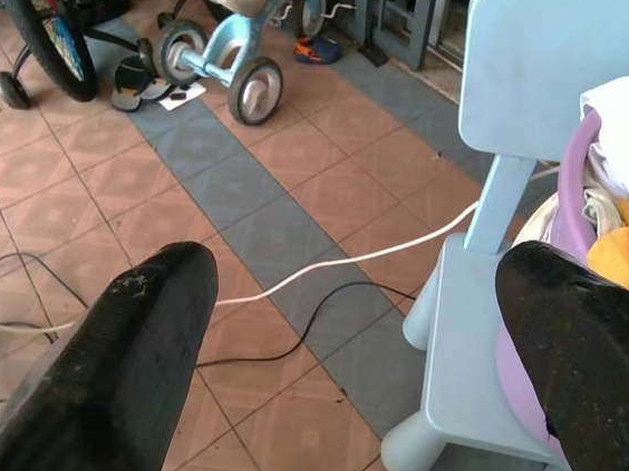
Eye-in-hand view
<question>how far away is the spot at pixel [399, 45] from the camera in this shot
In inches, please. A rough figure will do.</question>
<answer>51 inches</answer>
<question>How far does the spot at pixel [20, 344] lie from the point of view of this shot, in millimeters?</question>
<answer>935 millimeters</answer>
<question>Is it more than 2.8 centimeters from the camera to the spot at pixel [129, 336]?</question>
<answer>yes</answer>
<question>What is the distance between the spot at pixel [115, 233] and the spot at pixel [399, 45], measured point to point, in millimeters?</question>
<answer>921 millimeters</answer>
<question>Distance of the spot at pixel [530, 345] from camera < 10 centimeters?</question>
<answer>yes</answer>
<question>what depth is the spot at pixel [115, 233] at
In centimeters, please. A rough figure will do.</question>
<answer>106 centimeters</answer>
